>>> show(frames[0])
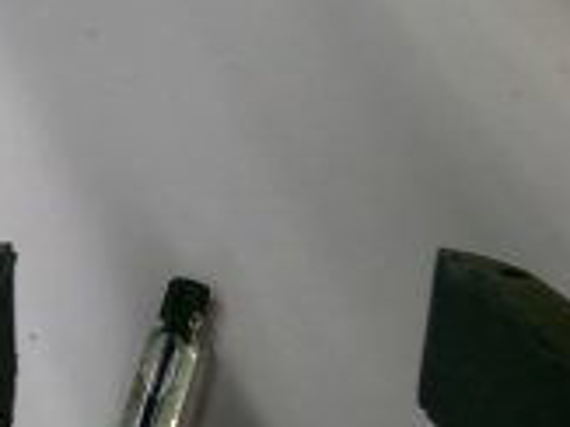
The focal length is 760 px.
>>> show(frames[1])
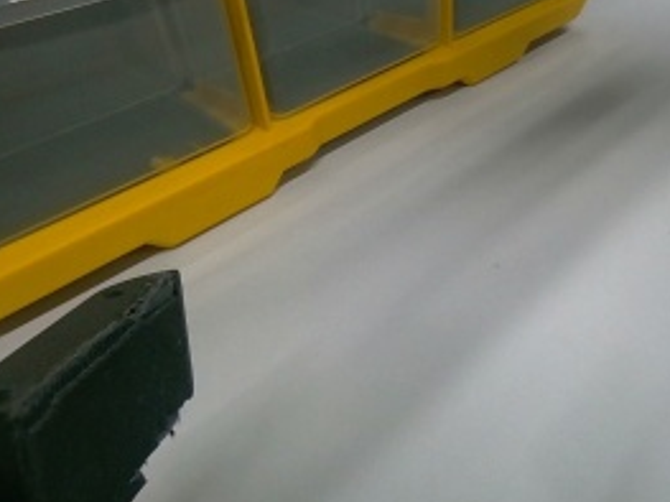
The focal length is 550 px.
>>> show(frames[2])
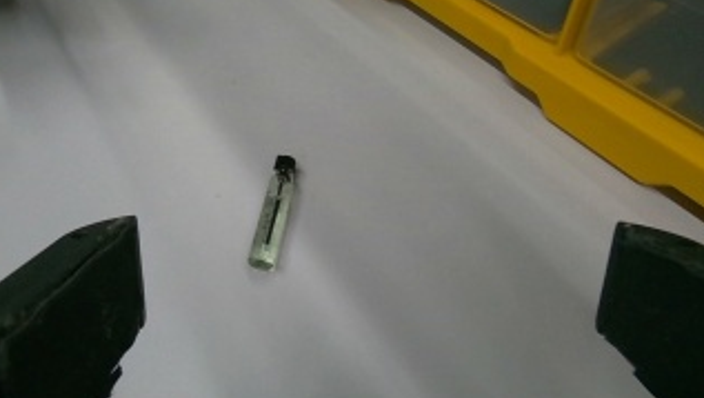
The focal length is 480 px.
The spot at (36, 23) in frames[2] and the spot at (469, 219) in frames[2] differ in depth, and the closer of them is the spot at (469, 219) in frames[2].
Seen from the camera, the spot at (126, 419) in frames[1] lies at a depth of 7.7 centimeters.
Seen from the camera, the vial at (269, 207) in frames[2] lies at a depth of 19.4 centimeters.
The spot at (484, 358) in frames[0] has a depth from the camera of 9.0 centimeters.
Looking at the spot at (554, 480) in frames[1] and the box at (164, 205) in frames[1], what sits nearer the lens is the spot at (554, 480) in frames[1].
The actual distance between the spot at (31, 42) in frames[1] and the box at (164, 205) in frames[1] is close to 6.8 centimeters.
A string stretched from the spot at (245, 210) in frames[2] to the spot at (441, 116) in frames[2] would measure 10.0 centimeters.
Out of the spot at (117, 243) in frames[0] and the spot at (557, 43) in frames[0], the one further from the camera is the spot at (557, 43) in frames[0].
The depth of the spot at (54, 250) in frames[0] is 15.4 centimeters.
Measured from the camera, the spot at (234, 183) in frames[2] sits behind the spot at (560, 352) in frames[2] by 4.9 centimeters.
